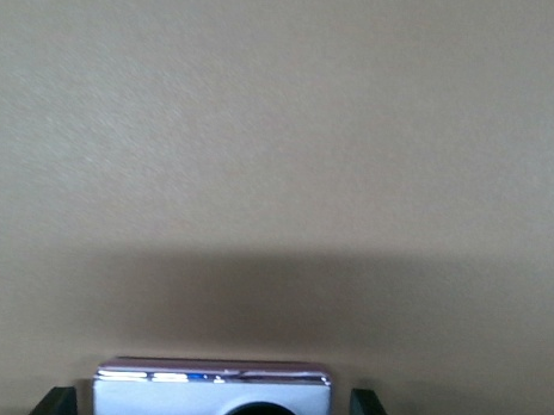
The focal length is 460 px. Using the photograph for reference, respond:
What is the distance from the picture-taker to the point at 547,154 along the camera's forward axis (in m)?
0.168

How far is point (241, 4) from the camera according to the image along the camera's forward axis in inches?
6.08

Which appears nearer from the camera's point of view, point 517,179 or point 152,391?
point 152,391

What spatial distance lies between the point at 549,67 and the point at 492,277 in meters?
0.075

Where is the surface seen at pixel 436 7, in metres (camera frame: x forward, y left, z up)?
(0.162, -0.054, 0.067)

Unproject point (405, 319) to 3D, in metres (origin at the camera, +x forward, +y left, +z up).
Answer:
(0.163, -0.045, -0.039)

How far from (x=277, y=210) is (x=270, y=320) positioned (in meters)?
0.038

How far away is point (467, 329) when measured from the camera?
166 millimetres

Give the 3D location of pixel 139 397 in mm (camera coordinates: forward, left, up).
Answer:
(138, 43, -59)

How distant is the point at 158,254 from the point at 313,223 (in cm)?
5.3

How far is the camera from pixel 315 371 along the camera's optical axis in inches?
5.98

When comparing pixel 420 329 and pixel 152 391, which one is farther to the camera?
pixel 420 329

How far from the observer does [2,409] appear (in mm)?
149

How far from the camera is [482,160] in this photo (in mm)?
165

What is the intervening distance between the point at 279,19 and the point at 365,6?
2.9 cm

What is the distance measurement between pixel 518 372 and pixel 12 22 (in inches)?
8.32

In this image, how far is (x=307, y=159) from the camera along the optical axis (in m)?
0.158

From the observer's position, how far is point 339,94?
15.9 centimetres

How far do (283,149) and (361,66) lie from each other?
1.51 inches

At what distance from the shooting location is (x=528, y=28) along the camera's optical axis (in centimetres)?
16.6
